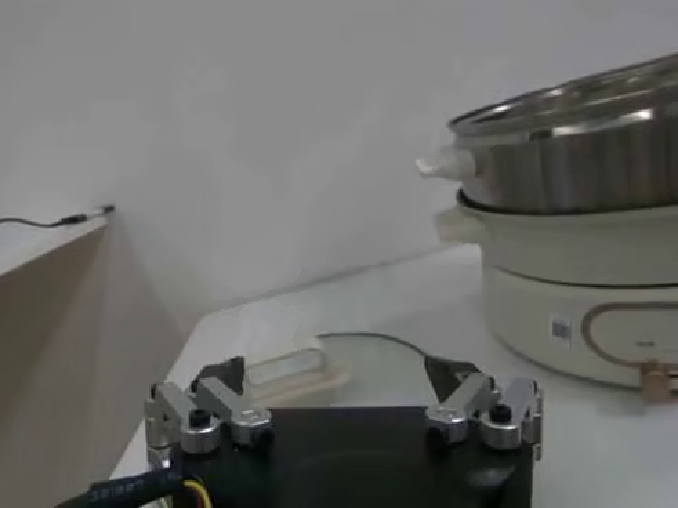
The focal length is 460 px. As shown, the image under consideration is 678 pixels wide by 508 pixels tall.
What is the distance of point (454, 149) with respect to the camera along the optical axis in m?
0.412

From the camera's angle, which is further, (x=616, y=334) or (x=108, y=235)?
(x=108, y=235)

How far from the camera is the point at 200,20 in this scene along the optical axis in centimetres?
67.2

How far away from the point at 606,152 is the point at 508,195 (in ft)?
0.254

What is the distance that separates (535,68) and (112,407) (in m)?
0.938

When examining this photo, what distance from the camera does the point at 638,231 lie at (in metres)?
0.305

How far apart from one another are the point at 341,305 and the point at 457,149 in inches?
12.82

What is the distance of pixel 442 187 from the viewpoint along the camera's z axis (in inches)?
29.75

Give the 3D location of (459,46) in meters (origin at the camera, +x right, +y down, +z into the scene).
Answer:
(0.178, -0.310, 0.698)

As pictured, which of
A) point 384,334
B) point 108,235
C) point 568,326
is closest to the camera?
point 568,326

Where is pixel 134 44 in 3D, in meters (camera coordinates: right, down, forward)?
(-0.312, -0.319, 0.676)

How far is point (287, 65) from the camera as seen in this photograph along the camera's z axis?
2.278 ft

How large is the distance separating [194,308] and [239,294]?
0.285ft

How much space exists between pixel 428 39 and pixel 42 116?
24.27 inches

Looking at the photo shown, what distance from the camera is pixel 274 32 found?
26.83 inches

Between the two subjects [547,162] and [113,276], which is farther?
[113,276]

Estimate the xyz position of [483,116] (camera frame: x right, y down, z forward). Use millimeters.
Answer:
(156, -148, 505)

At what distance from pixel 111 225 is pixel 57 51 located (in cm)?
27.8

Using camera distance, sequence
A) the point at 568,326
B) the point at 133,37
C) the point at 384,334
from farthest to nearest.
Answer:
the point at 133,37
the point at 384,334
the point at 568,326

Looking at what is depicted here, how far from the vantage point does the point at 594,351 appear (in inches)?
13.75

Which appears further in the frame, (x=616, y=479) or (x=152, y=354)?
(x=152, y=354)

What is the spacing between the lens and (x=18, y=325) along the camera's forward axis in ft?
2.579

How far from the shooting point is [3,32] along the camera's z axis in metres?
0.663
